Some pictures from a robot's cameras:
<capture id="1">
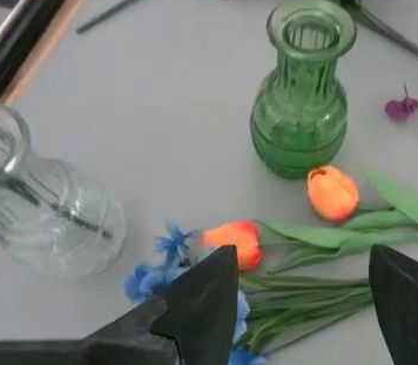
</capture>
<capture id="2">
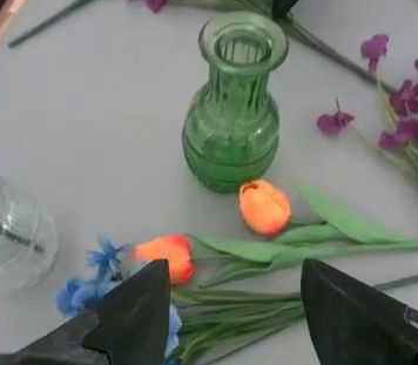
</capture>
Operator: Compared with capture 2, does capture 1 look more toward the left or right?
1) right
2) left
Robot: 2
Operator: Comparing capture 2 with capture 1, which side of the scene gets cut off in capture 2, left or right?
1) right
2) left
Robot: 2
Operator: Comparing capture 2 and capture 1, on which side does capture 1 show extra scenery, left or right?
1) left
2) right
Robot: 1
